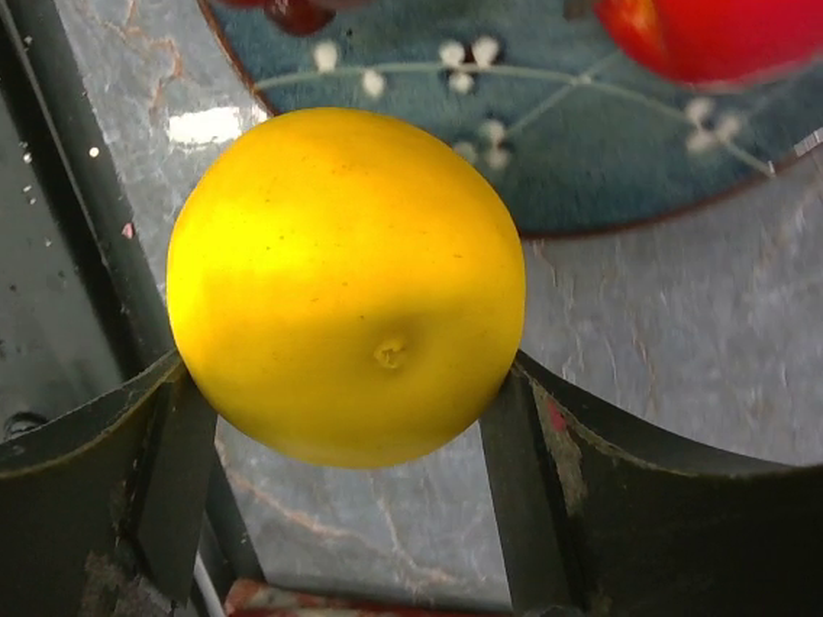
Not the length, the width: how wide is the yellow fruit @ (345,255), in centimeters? 7.3
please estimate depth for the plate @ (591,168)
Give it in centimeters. 17.9
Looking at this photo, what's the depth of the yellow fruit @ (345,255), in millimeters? 99
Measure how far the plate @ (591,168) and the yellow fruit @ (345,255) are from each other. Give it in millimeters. 114
